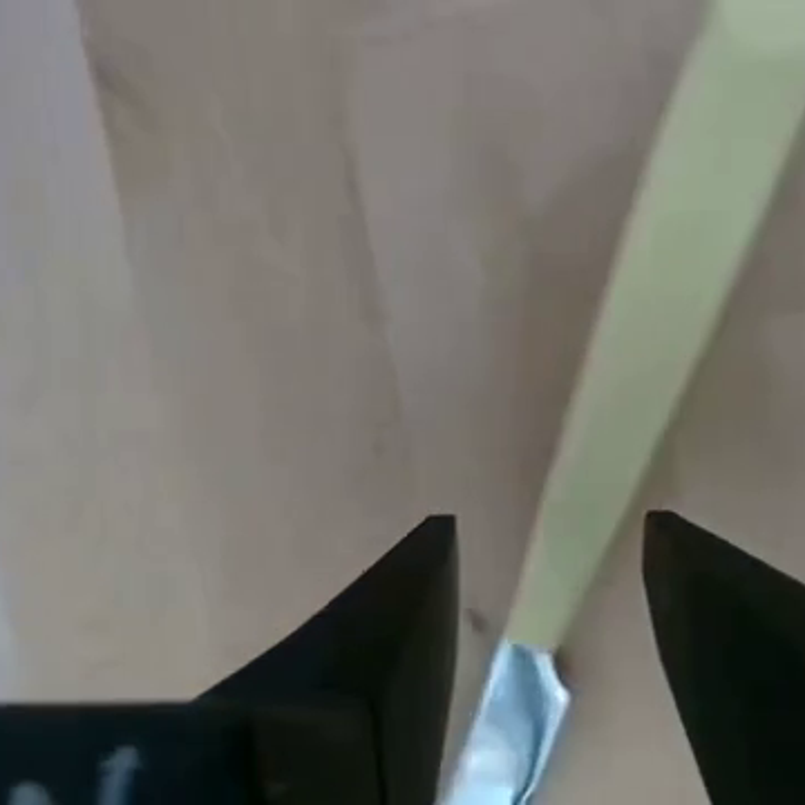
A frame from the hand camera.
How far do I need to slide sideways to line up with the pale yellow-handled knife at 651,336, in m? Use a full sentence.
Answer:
Relative to the jaws, the side-to-side position of the pale yellow-handled knife at 651,336 is 0.015 metres to the right.
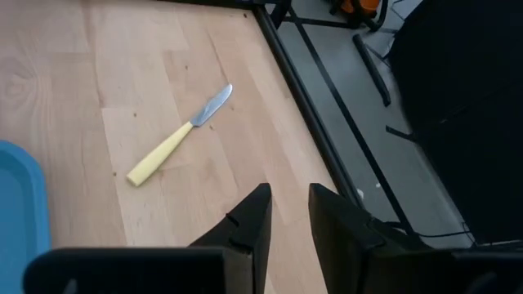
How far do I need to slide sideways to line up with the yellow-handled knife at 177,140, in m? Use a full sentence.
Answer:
Relative to the jaws, the side-to-side position of the yellow-handled knife at 177,140 is 0.123 metres to the left.
